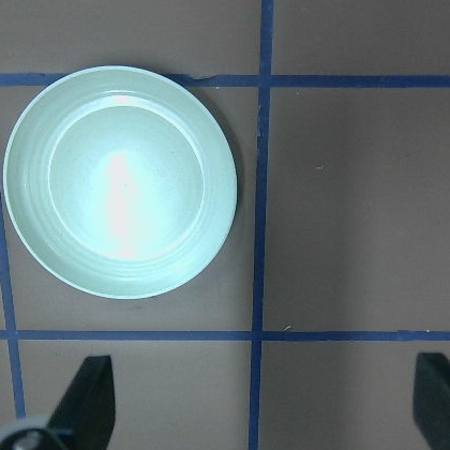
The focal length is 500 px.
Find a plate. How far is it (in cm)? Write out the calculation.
Location: (122, 185)
Opposite edges: (3, 182), (236, 182)
Size in the image = 236 - 3 = 233 px
Physical size ≈ 19.7 cm
Distance = focal length * physical size / size in the image = 500 * 19.7 / 233 = 42.3 cm
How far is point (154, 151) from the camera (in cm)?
43.6
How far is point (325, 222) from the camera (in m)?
0.459
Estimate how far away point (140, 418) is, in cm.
51.7
